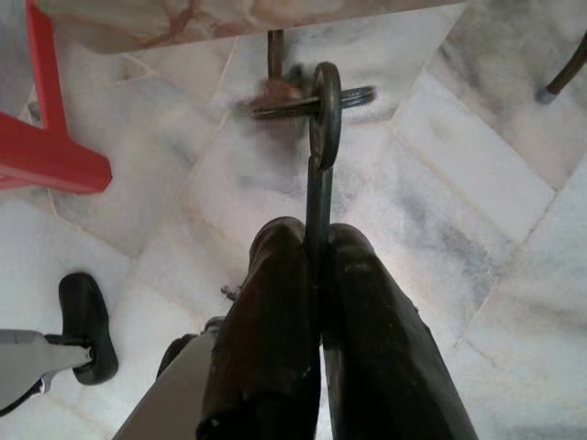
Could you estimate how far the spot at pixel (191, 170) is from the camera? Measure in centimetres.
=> Close to 67.9 cm.
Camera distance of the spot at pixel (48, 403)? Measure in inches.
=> Close to 26.5 in.
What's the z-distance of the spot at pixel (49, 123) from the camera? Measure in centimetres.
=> The camera is 55.6 cm from the spot at pixel (49, 123).
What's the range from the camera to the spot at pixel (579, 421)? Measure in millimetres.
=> Around 670 mm.
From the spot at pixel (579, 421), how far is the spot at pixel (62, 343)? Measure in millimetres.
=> Around 905 mm, point to point.
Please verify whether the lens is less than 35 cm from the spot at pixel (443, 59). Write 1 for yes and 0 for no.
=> 0
